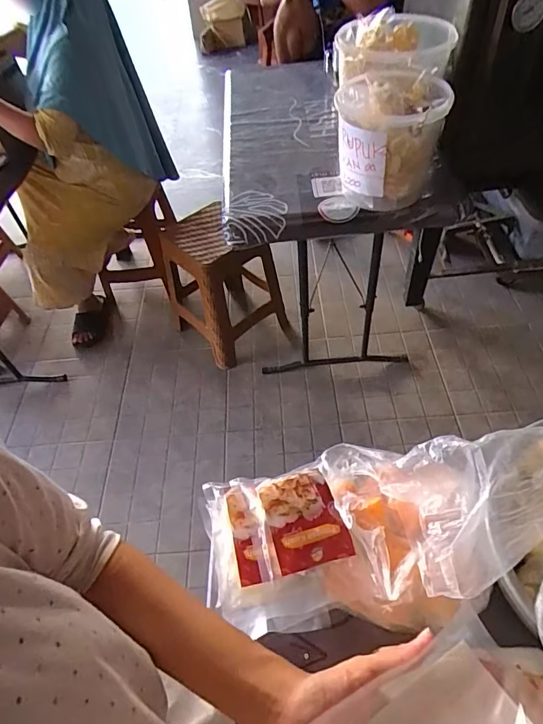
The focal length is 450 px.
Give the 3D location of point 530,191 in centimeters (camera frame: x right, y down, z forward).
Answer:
(80.8, -53.2, 141.3)

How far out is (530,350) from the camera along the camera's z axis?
1653 mm

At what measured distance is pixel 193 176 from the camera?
2.625 metres

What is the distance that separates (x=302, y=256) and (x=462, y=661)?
113.7cm

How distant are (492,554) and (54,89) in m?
1.488

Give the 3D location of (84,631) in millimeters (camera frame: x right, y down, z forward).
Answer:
(-105, 152, 255)

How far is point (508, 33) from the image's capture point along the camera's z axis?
112.6 centimetres

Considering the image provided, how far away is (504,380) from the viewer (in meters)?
1.666

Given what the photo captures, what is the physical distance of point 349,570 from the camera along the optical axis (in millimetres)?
547

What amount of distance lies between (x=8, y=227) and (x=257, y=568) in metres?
2.270

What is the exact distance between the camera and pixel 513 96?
3.996ft

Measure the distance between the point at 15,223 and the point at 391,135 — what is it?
193.4 centimetres

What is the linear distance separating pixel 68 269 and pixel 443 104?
1234 mm

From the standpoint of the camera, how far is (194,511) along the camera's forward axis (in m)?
1.453

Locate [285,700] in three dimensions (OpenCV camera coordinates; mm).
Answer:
(10, 228, 305)

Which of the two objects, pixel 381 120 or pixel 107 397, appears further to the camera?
pixel 107 397

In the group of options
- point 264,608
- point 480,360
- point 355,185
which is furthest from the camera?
point 480,360

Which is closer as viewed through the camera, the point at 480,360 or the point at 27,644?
the point at 27,644

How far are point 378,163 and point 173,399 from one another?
1.078 meters

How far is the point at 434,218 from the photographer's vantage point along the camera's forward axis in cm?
115.2

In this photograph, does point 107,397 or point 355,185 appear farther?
point 107,397

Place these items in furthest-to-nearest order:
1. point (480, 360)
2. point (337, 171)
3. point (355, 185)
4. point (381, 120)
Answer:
point (480, 360) → point (337, 171) → point (355, 185) → point (381, 120)

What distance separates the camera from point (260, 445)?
1.536 meters
